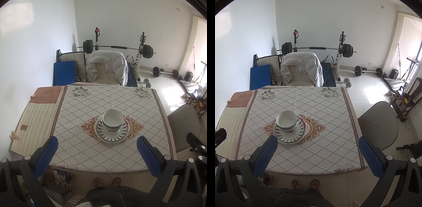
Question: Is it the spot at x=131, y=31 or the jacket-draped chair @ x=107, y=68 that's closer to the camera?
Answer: jacket-draped chair @ x=107, y=68

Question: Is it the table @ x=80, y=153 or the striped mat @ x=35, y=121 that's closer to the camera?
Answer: table

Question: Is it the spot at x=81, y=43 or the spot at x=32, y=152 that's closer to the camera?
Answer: spot at x=32, y=152

